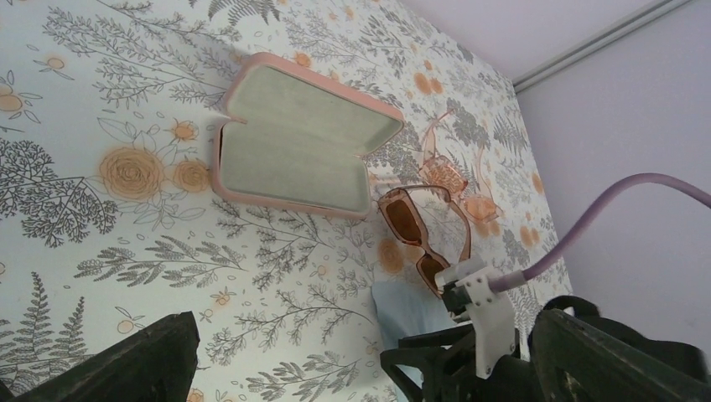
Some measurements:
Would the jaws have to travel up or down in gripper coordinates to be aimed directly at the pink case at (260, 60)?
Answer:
up
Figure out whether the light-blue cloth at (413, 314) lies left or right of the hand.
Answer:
right
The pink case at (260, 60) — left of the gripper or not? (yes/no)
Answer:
yes
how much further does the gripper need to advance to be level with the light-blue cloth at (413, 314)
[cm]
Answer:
around 23.8 centimetres
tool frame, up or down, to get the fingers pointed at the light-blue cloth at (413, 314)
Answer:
down
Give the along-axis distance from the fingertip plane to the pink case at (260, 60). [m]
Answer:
around 0.207 metres
